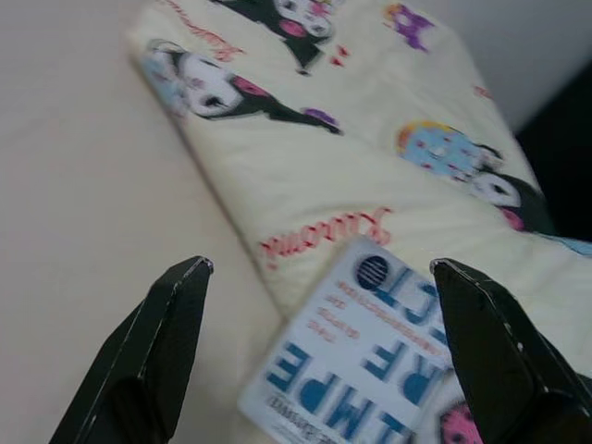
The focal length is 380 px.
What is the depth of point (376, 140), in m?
0.55
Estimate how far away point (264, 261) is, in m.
0.40
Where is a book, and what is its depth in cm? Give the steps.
Location: (361, 370)
Opposite edges: (294, 317), (424, 411)
Size in pixels = √((424 - 294)² + (411 - 317)²) = 160 px
True size ≈ 13.9 cm
Depth = focal length × true size / size in pixels = 380 × 13.9 / 160 = 33.0 cm
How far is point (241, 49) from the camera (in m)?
0.57
